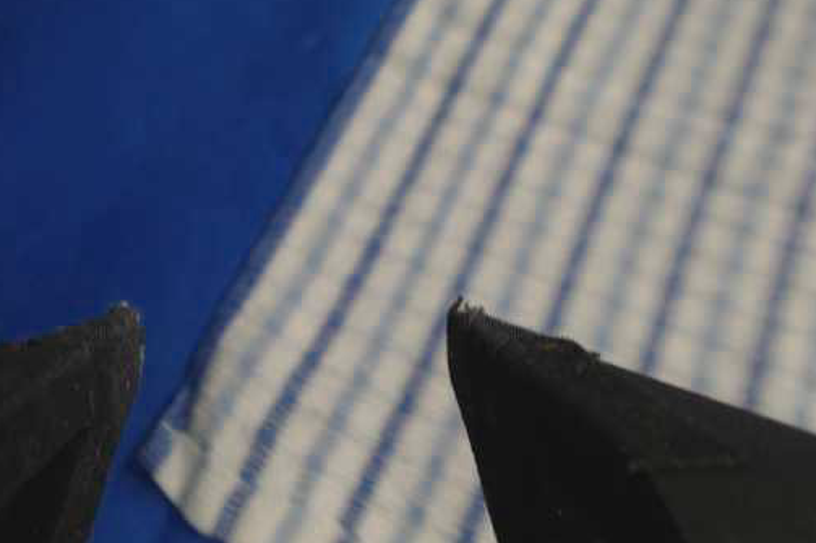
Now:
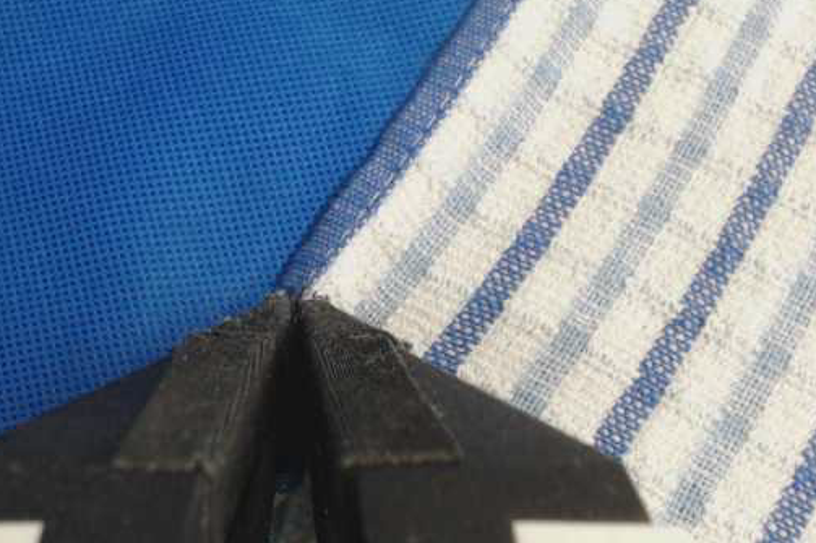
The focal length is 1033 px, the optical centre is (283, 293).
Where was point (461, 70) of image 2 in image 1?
[253, 277]
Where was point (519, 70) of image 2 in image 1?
[285, 275]
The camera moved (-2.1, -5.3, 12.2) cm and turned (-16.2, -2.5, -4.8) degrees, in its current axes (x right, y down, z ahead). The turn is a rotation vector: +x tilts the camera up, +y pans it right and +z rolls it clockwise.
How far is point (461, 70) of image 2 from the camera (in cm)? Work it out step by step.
In image 1: (253, 277)
Lens distortion: small
Without the rotation = (253, 277) rotated by (16.2, 2.5, 4.8) degrees = (312, -25)
Parallax in x = 312 − 461 = -149 px
Pixels from centre = 312 − 283 = 29 px
Depth = (focal length × move right − pixels from centre × move ahead) ÷ parallax = (1033 × (-2.1) − 29 × 12.2) ÷ (-149) = (-2169.3 − 353.8) ÷ (-149) = -2523.1 ÷ (-149) = 16.9 cm
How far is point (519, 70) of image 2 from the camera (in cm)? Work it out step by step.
In image 1: (285, 275)
Lens distortion: small
Without the rotation = (285, 275) rotated by (16.2, 2.5, 4.8) degrees = (346, -24)
Parallax in x = 346 − 519 = -173 px
Pixels from centre = 346 − 283 = 63 px
Depth = (focal length × move right − pixels from centre × move ahead) ÷ parallax = (1033 × (-2.1) − 63 × 12.2) ÷ (-173) = (-2169.3 − 768.6) ÷ (-173) = -2937.9 ÷ (-173) = 17.0 cm
